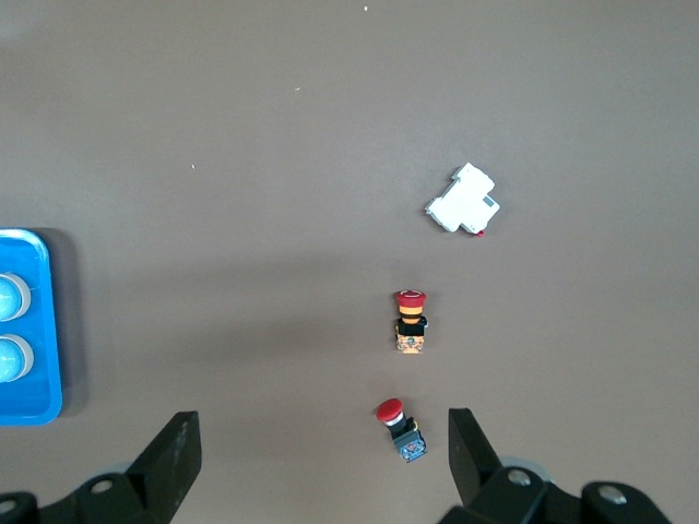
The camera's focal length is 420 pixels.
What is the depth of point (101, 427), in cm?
59.4
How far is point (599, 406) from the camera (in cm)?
57.4
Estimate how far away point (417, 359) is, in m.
0.57
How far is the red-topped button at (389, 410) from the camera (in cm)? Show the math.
Physical size ≈ 3.6 cm
Endpoints: (380, 420), (399, 400)
Apparent size = √((399 − 380)² + (420 − 400)²) = 28 px
Depth = focal length × physical size ÷ apparent size = 420 × 3.6 ÷ 28 = 54.0 cm
